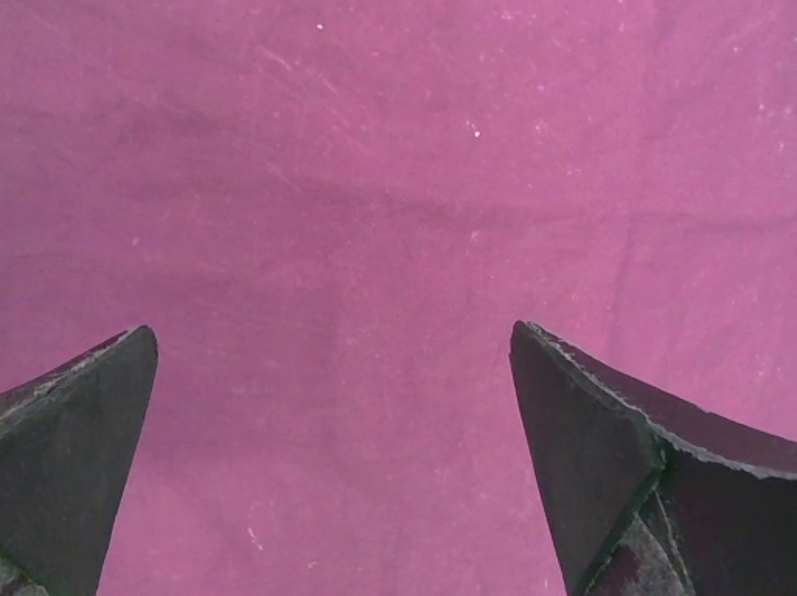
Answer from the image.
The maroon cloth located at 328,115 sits 13.0 cm from the gripper's fingertips.
